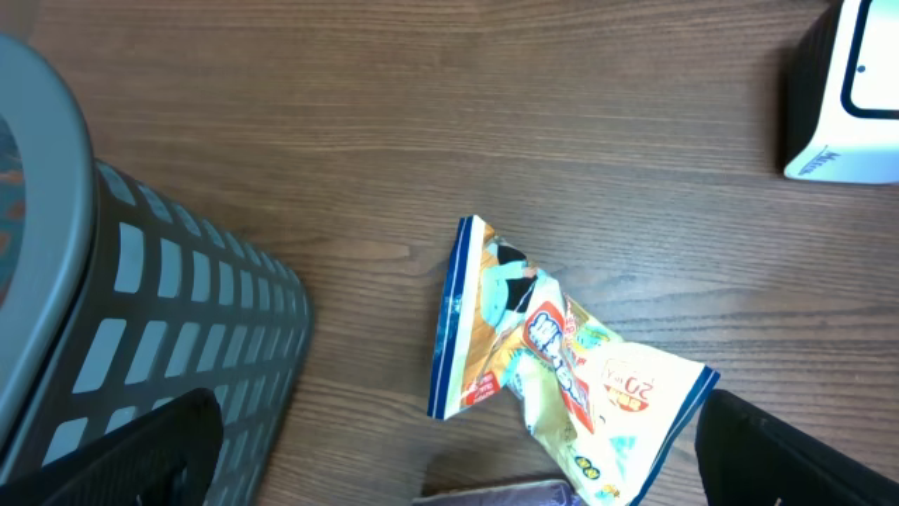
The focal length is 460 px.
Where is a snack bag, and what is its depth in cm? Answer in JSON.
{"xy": [613, 394], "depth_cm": 31.5}
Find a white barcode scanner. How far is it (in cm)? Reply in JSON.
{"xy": [844, 72], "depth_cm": 29.7}
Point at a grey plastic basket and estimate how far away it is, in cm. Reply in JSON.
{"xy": [155, 311], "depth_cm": 18.4}
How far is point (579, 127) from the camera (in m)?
0.40
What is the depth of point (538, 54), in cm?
41.5
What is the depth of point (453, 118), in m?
0.42
